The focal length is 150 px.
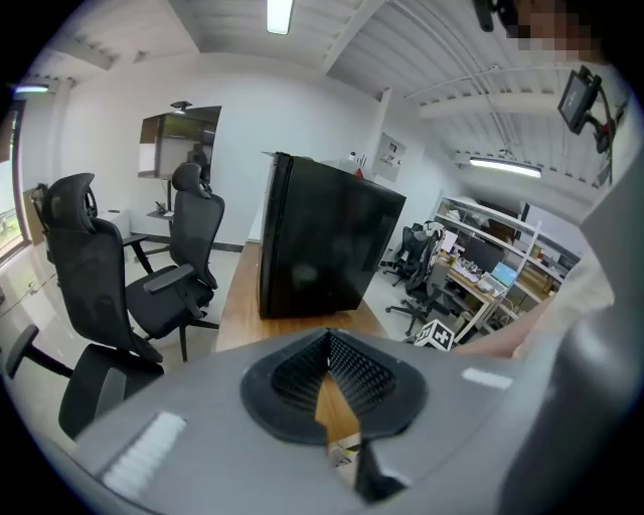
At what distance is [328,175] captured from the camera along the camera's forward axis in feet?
1.028

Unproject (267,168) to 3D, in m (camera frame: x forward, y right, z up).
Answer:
(1.629, -0.690, 1.025)

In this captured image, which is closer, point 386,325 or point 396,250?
point 386,325

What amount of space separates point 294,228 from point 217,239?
197.7cm

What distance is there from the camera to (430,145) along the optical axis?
196.9 centimetres

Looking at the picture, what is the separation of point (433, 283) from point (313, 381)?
168.2 cm

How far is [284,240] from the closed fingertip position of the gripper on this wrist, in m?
0.281

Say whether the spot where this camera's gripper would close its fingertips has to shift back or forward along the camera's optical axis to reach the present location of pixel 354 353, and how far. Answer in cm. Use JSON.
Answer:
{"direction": "back", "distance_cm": 3.1}

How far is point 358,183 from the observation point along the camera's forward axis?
0.343 m

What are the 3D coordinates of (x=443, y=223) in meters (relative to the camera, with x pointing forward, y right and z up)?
(2.673, 2.467, 0.620)

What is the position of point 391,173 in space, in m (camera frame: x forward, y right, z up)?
(1.968, 0.981, 1.170)

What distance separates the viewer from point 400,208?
1.375 feet

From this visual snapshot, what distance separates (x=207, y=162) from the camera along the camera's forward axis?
105.7 centimetres

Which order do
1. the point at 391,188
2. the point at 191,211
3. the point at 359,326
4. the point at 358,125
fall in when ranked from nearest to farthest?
the point at 359,326 < the point at 191,211 < the point at 358,125 < the point at 391,188

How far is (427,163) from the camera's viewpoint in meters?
2.109

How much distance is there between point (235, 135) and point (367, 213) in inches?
76.64

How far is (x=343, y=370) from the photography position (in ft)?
0.287

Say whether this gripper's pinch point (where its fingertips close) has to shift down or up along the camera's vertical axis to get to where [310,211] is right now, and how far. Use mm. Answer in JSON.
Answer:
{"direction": "up", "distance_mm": 150}

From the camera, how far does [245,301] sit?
1.637ft

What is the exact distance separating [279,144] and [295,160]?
68.96 inches

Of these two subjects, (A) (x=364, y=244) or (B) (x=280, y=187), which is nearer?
(B) (x=280, y=187)

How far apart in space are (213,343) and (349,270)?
3.695ft

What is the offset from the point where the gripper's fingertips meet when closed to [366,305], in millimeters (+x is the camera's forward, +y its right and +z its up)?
(555, 185, -185)

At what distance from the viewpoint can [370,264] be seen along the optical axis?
1.594 ft

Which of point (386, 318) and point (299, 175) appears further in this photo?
point (386, 318)

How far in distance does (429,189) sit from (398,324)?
94.76 inches

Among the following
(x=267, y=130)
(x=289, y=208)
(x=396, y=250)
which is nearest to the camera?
(x=289, y=208)
